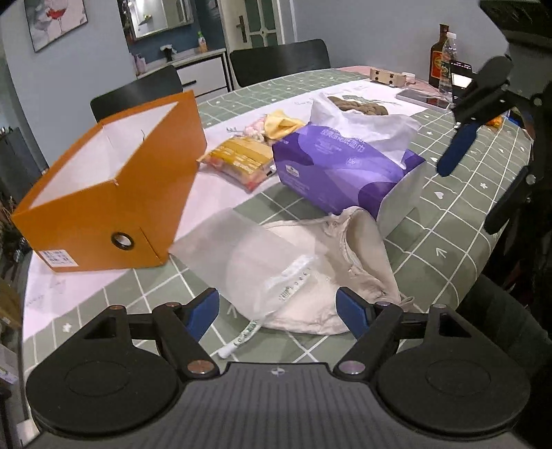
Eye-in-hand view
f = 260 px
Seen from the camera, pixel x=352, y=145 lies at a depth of 0.23 m.
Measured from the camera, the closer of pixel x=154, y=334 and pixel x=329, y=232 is pixel x=154, y=334.
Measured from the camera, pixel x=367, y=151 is 0.23 m away.
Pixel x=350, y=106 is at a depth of 0.39 m.
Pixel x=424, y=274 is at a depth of 0.21 m.
